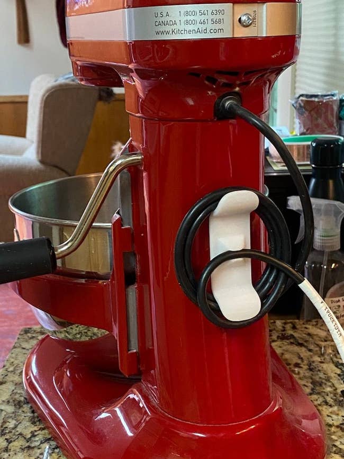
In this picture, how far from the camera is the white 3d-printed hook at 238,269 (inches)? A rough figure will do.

26

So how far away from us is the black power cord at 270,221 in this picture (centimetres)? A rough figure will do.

65

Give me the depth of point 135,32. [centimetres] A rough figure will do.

60

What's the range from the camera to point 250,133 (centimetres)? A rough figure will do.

65

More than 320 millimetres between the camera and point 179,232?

yes

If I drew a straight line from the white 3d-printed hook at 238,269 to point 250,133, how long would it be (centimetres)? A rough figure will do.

10

